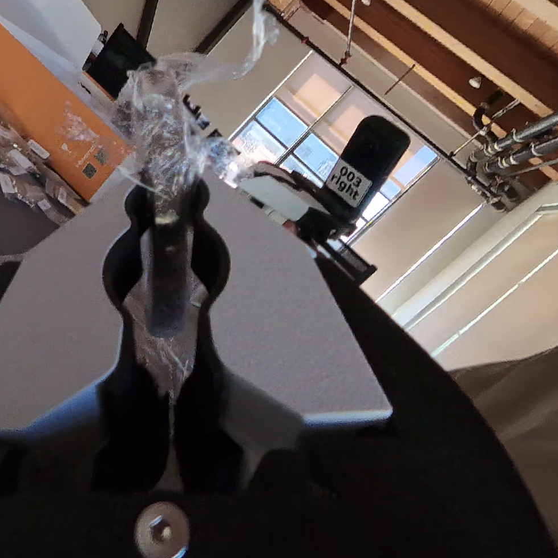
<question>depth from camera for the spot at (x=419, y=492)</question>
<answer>About 0.067 meters</answer>
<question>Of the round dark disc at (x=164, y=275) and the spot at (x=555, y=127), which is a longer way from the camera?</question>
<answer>The spot at (x=555, y=127)</answer>
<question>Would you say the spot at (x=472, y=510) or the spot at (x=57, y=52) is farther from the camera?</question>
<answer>The spot at (x=57, y=52)</answer>
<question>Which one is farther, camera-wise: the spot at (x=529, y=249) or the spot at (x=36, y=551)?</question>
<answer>The spot at (x=529, y=249)</answer>
